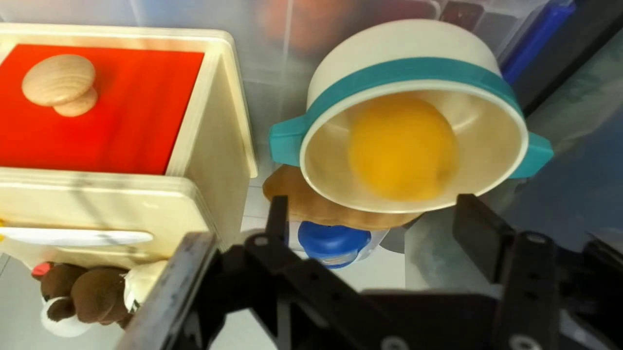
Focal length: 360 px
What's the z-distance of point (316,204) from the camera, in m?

Around 0.269m.

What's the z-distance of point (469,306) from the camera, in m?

Around 0.091m.

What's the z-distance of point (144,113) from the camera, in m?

Around 0.182m.

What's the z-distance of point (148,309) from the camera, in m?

Around 0.087m.

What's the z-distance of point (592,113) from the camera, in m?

Around 0.249m.

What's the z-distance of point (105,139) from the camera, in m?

Around 0.172m.

